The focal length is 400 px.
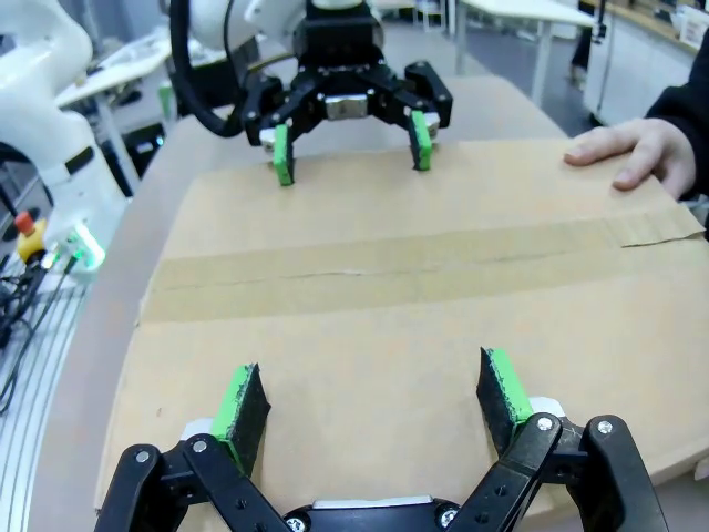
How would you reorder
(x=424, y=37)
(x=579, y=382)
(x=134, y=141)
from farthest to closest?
1. (x=424, y=37)
2. (x=134, y=141)
3. (x=579, y=382)

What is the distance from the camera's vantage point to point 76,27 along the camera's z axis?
41.7 centimetres

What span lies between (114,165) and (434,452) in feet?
6.40

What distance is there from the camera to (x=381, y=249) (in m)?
0.21

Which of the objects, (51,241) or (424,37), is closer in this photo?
(51,241)

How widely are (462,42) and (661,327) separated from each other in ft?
8.16

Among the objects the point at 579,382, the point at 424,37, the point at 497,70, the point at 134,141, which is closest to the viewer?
the point at 579,382

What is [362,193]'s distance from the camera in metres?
0.24

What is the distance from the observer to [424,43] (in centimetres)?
326.9

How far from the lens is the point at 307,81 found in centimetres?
27.4

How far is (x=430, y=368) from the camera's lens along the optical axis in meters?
0.15

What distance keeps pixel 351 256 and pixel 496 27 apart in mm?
5232

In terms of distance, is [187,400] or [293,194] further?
[293,194]

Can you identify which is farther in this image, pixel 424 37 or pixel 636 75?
pixel 424 37

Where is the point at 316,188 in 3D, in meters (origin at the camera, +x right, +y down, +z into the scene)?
(-0.024, -0.056, 0.250)

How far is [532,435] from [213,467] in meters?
0.08

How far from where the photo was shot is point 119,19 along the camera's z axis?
3.52 metres

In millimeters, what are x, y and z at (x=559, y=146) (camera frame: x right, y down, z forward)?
(155, -99, 268)

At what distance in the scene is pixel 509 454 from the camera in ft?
0.28

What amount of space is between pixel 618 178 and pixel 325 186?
0.20m

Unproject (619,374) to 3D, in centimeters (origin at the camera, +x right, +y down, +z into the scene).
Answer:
(10.4, 3.8, 13.2)

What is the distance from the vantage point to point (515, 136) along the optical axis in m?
0.49

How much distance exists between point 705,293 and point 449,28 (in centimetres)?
434.7
